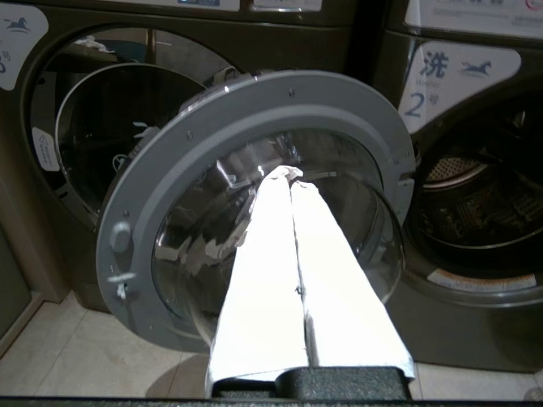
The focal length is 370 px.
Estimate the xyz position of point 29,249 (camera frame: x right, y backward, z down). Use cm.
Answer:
(-68.1, -99.6, 12.8)

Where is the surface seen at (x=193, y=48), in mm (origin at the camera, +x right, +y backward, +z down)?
(-129, -596, -253)

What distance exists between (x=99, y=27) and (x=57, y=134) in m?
0.250

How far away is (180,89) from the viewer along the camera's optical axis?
652mm

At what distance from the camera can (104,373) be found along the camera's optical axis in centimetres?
101.9

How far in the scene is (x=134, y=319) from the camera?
1.821ft

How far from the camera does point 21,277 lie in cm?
105.7

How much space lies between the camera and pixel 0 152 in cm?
81.2

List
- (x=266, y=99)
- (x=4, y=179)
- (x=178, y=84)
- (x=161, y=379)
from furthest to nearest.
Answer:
(x=161, y=379)
(x=4, y=179)
(x=178, y=84)
(x=266, y=99)

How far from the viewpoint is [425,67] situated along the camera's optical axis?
57.7 cm

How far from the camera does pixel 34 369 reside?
101.1 centimetres

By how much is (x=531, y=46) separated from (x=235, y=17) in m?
0.429

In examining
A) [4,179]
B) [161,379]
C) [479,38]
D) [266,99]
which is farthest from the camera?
[161,379]

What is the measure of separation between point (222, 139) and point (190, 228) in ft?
0.409

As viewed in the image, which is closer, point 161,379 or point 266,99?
point 266,99

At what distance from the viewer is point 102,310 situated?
1151 mm

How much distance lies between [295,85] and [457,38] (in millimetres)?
278

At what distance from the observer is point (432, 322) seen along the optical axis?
976mm

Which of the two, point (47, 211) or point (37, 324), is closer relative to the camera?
point (47, 211)

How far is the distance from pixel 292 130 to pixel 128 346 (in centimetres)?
92.4

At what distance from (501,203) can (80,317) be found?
4.535ft

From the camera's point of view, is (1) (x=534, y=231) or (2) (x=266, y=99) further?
(1) (x=534, y=231)

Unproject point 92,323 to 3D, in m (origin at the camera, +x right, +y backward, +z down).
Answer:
(-0.574, -1.144, 0.384)
